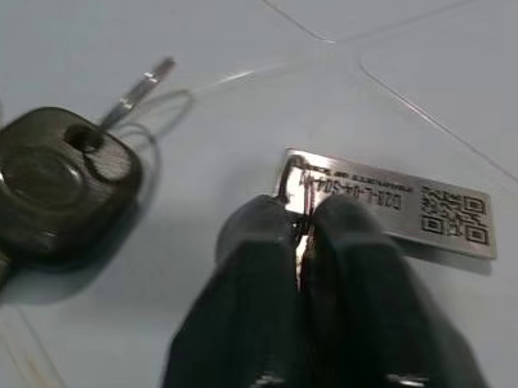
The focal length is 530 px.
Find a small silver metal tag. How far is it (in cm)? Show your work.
Position in the image: (389, 201)
Endpoints: (279, 177), (494, 228)
Size in the image = √((494 - 279)² + (228 - 177)²) = 221 px
Physical size ≈ 4.8 cm
Depth = focal length × physical size / size in the image = 530 × 4.8 / 221 = 11.5 cm
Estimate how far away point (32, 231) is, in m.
0.10
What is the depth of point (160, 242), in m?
0.11
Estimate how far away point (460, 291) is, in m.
0.10
